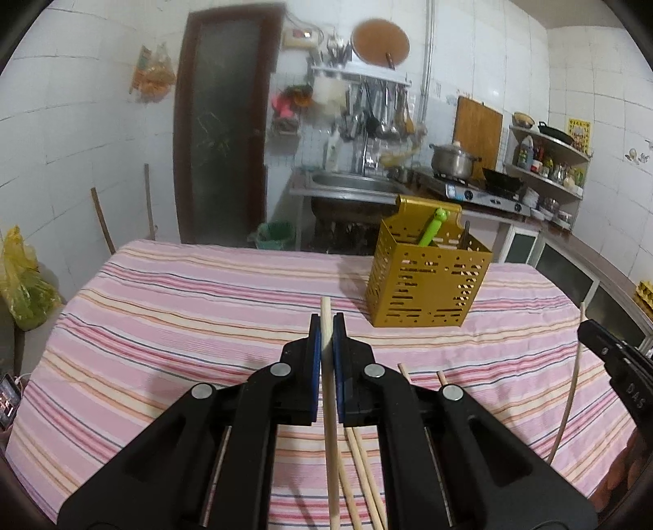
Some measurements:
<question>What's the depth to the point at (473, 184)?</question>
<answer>126 centimetres</answer>
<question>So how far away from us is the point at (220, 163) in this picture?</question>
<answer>143 centimetres</answer>
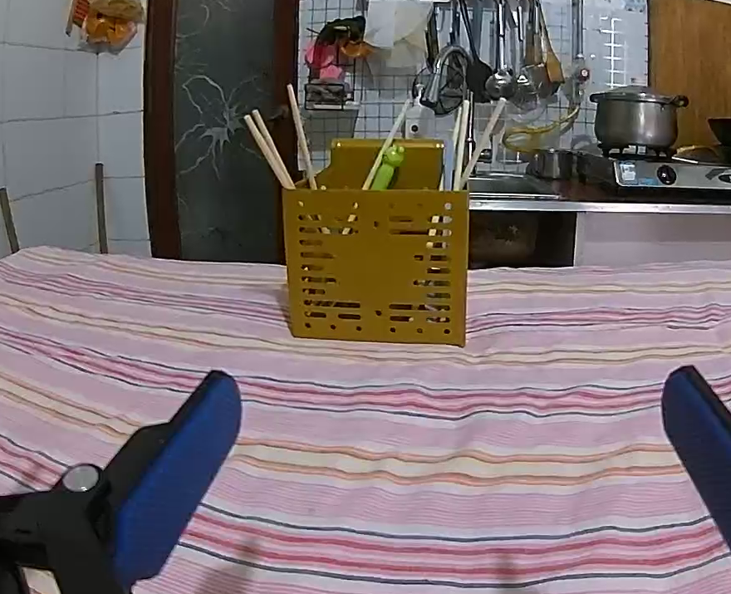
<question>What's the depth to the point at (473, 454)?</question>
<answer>28 centimetres</answer>
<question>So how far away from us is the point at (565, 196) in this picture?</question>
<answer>115 centimetres</answer>
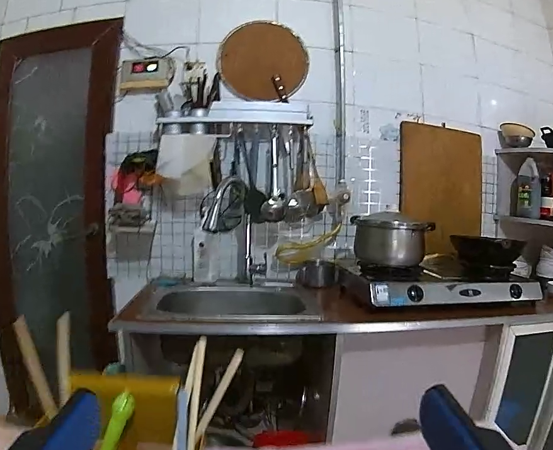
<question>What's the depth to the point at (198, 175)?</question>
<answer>140 centimetres</answer>
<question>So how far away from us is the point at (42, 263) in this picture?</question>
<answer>149 centimetres</answer>
